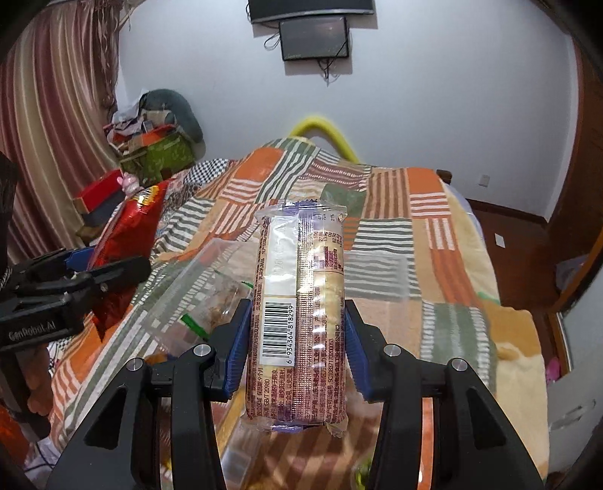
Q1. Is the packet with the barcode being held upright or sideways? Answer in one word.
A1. Upright

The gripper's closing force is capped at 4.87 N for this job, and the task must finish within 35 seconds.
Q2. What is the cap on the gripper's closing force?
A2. 4.87 N

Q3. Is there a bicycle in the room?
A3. No, there is no bicycle in view.

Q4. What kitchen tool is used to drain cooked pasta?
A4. A colander

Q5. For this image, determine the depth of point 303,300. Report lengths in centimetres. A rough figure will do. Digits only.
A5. 10

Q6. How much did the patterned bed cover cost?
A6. Can't tell from the photo.

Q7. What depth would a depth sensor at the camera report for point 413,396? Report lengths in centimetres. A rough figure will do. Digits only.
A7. 5

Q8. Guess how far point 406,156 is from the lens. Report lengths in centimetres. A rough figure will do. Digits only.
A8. 135

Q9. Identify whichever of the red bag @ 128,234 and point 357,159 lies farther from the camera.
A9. point 357,159

